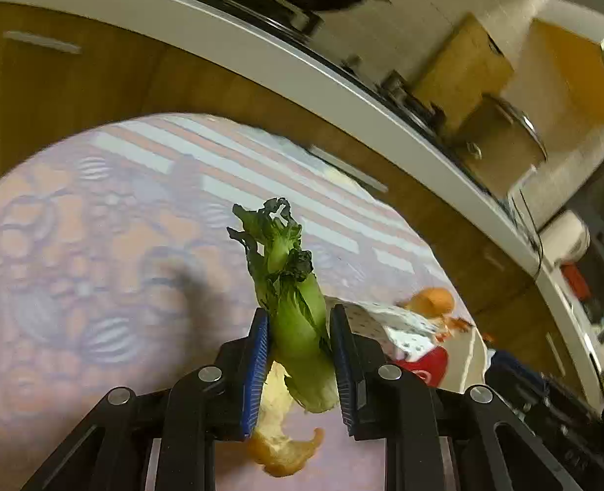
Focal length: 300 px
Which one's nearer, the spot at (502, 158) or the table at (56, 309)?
The table at (56, 309) sits closer.

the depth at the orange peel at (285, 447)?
10.5 centimeters from the camera.

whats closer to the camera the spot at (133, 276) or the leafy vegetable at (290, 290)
The leafy vegetable at (290, 290) is the nearer one.

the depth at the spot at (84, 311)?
Maybe 12.0 centimeters.

